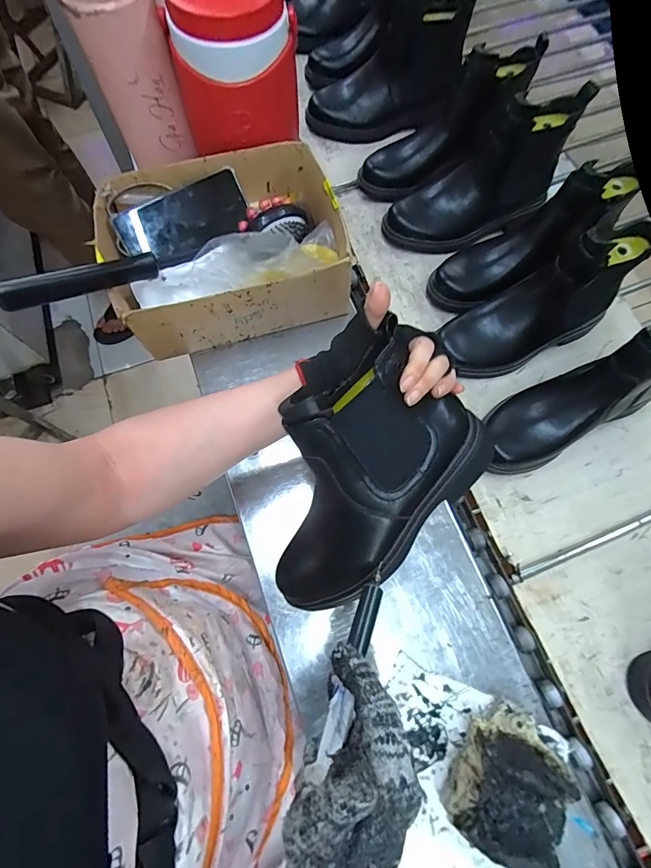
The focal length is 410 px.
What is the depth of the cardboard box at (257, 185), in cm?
51.3
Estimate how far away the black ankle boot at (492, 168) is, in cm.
56.9
